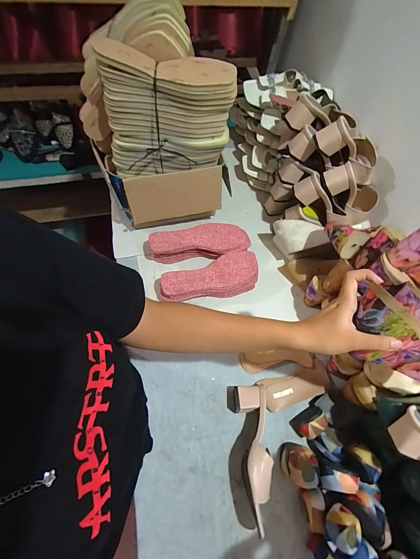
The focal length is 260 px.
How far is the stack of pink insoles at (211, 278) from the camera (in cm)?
65.1
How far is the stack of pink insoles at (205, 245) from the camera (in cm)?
68.9
